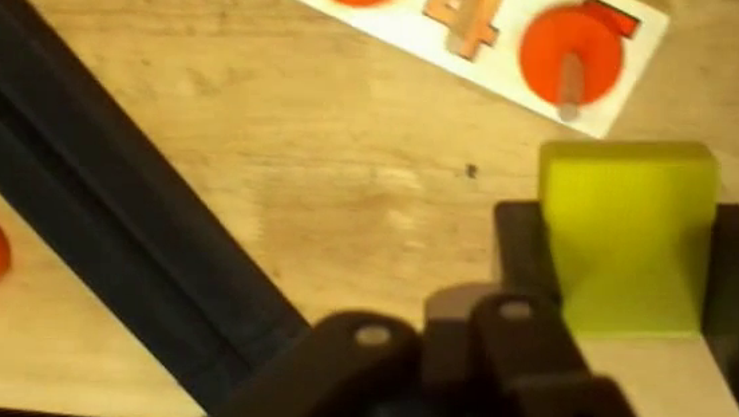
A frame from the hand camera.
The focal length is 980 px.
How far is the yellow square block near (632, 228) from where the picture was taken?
6 inches

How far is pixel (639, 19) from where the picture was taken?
13 inches

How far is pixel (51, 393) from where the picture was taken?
20 inches

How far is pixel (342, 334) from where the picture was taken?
5 inches

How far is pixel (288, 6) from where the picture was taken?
15 inches

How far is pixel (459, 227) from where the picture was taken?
16 inches

